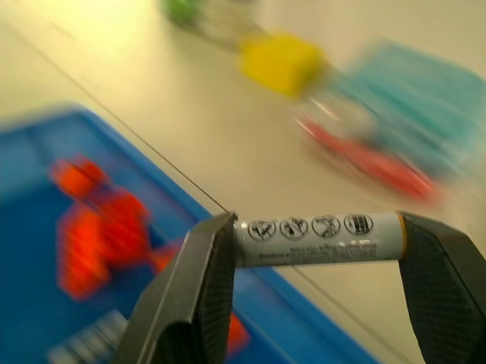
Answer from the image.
**Is the small silver-grey cylindrical battery too big across to fit between gripper fingers set to 1 inch?
A: Yes
B: No**
B

**If the blue bin at [299, 359] were slid to the small silver-grey cylindrical battery, which way would it move in the image, down or up?
A: up
B: down**
A

**Is the blue bin at [299, 359] farther from the camera or closer to it than the small silver-grey cylindrical battery?
A: closer
B: farther**
B

**which direction does the small silver-grey cylindrical battery have to move sideways to be centered in the pic?
A: left
B: right**
A

